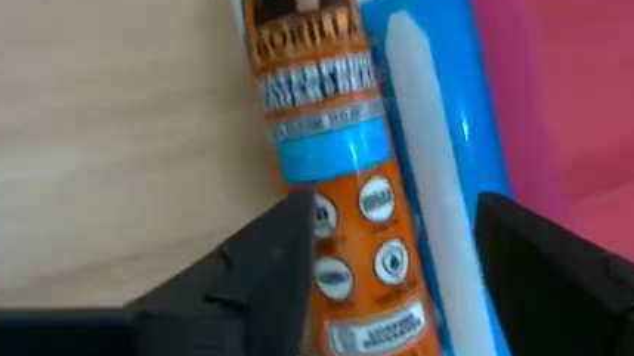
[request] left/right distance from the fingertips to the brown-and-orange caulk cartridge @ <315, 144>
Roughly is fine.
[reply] left: 3 centimetres
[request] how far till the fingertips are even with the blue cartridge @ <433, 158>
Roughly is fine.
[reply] about 8 centimetres
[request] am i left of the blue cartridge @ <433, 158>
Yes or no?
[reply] yes
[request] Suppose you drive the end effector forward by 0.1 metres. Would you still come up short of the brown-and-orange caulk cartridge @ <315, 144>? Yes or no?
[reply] no
